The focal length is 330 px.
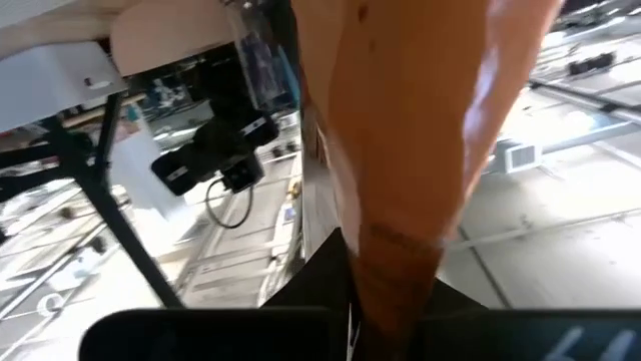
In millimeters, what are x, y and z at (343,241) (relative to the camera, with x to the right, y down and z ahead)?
(5, 16, 90)

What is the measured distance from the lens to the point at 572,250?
265.2 centimetres

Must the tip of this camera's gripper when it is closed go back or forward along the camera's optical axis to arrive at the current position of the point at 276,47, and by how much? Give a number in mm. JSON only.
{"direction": "forward", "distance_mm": 207}

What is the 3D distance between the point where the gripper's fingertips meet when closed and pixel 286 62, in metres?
0.260

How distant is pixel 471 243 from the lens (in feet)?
10.343

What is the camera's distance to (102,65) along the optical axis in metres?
0.518

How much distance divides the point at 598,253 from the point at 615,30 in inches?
136.25

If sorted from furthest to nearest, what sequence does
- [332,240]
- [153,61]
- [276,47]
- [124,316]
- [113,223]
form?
[113,223] → [153,61] → [276,47] → [332,240] → [124,316]

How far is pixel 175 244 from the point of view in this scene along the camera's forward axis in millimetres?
4348

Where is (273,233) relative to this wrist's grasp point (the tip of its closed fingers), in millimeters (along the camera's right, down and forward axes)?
(-620, 588, 3903)

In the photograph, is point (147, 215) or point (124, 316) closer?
point (124, 316)

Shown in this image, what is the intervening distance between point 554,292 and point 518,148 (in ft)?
5.640

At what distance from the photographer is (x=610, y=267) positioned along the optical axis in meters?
2.421

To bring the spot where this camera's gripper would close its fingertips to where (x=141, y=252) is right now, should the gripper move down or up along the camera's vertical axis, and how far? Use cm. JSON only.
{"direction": "down", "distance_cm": 13.8}

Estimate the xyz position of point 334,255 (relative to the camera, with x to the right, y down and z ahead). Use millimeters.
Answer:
(3, 18, 81)

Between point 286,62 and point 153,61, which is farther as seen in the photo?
point 153,61

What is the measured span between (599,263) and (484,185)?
1429 mm

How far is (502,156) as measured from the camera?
3678 mm

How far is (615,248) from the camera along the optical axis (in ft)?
8.277

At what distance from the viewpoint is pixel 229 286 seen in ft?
11.344

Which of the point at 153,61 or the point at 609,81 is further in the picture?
the point at 609,81

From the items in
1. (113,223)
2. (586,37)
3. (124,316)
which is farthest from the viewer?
(586,37)

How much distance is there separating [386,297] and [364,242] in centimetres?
1.2

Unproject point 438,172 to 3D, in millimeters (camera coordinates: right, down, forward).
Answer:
(20, -2, 57)

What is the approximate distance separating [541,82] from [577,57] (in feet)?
1.964

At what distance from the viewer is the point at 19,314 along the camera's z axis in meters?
4.025

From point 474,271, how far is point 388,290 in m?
3.216
